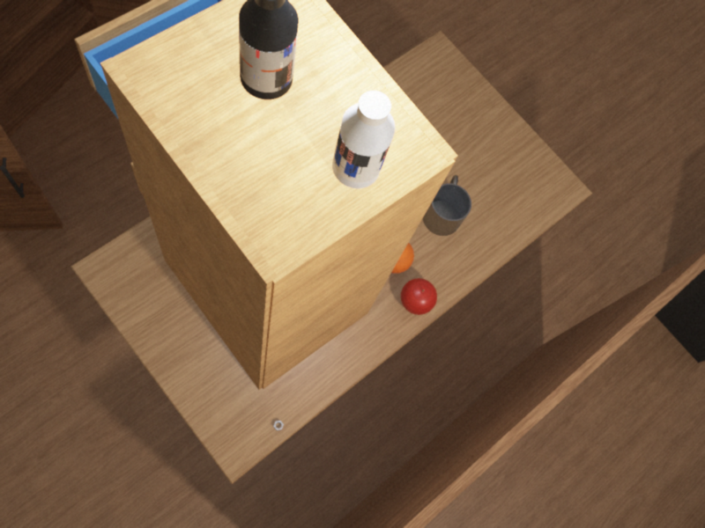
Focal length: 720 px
the mug at (448, 208) distance to camera: 1.5 meters.
the bottle at (363, 141) depth: 0.7 meters.
viewer distance to the surface at (217, 174): 0.8 meters.
nearer of the surface at (80, 117) and the surface at (256, 370): The surface at (256, 370).
